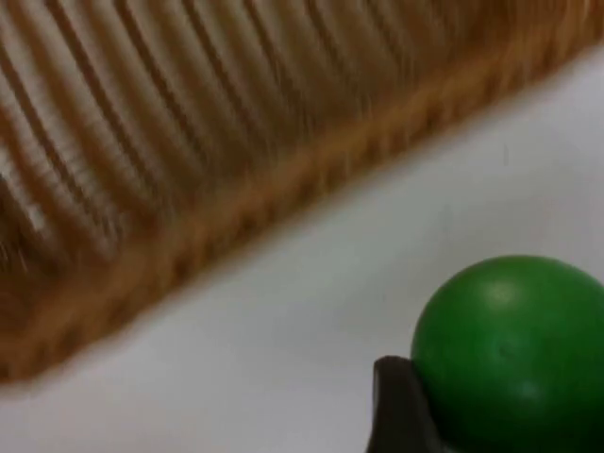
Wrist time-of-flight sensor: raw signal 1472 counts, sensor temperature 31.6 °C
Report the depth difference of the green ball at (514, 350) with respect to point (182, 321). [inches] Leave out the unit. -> -10.3
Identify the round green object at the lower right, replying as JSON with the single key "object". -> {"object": "ball"}
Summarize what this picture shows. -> A green ball sits beside a dark gripper finger at the lower right, with a brown, ridged, woven-looking object on a pale surface at the upper left.
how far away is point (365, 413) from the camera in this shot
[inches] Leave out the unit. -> 13.8
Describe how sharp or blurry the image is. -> The image is soft and blurry, especially toward the upper left.
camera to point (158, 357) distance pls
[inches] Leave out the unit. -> 14.1
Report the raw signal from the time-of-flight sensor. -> 1472 counts
